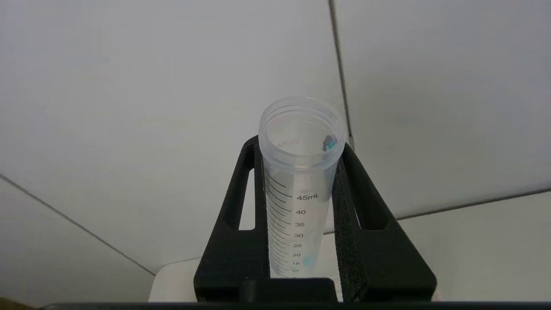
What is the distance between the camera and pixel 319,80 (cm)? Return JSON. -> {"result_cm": 26.9}
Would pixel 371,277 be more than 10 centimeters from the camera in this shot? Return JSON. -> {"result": false}
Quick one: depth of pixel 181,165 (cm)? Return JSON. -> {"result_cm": 33.9}
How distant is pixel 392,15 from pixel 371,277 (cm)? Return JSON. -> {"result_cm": 23.4}
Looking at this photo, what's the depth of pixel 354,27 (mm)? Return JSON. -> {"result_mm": 236}
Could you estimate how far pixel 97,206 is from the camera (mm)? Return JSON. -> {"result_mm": 387}
